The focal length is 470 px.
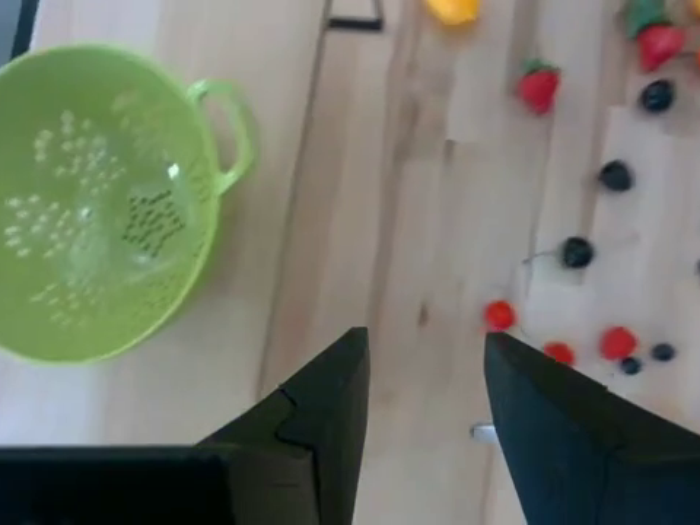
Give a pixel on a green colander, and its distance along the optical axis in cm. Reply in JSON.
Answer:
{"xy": [67, 204], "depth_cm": 28.7}

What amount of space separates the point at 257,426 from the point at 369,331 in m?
0.352

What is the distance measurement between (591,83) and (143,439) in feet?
1.424

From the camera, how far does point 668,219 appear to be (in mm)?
369

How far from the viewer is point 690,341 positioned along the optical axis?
0.356m

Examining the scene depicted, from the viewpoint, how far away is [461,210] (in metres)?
0.405

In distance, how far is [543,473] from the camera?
0.074 metres

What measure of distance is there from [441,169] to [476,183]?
33 millimetres

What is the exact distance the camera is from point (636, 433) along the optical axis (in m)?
0.058

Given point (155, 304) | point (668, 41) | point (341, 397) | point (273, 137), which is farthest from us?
point (668, 41)

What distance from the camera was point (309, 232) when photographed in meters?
0.432

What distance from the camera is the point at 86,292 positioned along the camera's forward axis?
0.269 meters

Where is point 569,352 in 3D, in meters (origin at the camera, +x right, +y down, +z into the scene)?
(0.180, 0.074, 0.373)

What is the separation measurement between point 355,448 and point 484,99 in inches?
15.29

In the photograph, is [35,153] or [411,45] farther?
[411,45]

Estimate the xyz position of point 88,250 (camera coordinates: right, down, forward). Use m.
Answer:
(-0.151, -0.007, 0.284)

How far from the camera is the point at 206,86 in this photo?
232mm

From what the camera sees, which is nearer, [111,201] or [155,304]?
[155,304]
